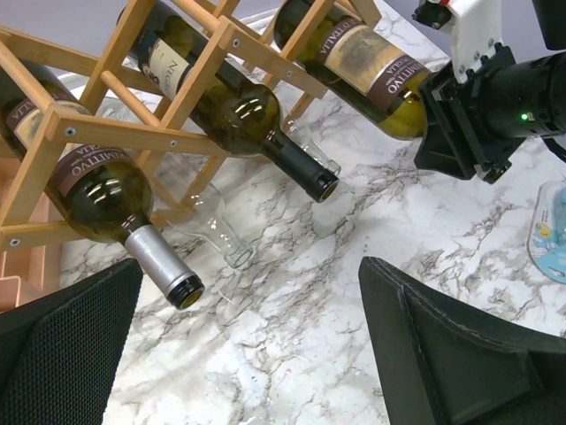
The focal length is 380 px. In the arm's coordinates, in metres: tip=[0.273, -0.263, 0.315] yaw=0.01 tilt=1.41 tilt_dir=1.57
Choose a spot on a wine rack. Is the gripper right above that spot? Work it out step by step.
Wine rack: pixel (3, 46)
Spot straight below the gripper: (233, 379)
Error right in the picture ≈ -0.186 m
Error up in the picture ≈ 0.197 m
Picture right, in the arm's axes = (cos(yaw), sin(yaw)) = (cos(0.01), sin(0.01)) = (1.000, 0.010)
Picture up, in the arm's axes = (-sin(yaw), cos(yaw)) = (-0.010, 1.000)
Move = error right × picture right + error up × picture up = -0.186 × (1.000, 0.010) + 0.197 × (-0.010, 1.000) = (-0.188, 0.195) m
Goal = tip + move = (0.273, -0.263) + (-0.188, 0.195) = (0.085, -0.068) m
Distance to move = √((-0.188)² + 0.195²) = 0.271 m
Lined up (within 0.02 m)? 0.271 ≥ 0.02, so no
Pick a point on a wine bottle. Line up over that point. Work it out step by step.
Wine bottle: pixel (99, 192)
Spot straight below the gripper: (233, 379)
Error right in the picture ≈ -0.107 m
Error up in the picture ≈ 0.100 m
Picture right, in the arm's axes = (cos(yaw), sin(yaw)) = (cos(0.01), sin(0.01)) = (1.000, 0.010)
Picture up, in the arm's axes = (-sin(yaw), cos(yaw)) = (-0.010, 1.000)
Move = error right × picture right + error up × picture up = -0.107 × (1.000, 0.010) + 0.100 × (-0.010, 1.000) = (-0.108, 0.099) m
Goal = tip + move = (0.273, -0.263) + (-0.108, 0.099) = (0.165, -0.164) m
Distance to move = √((-0.108)² + 0.099²) = 0.147 m
Lined up before moving (within 0.02 m)? 0.147 ≥ 0.02, so no
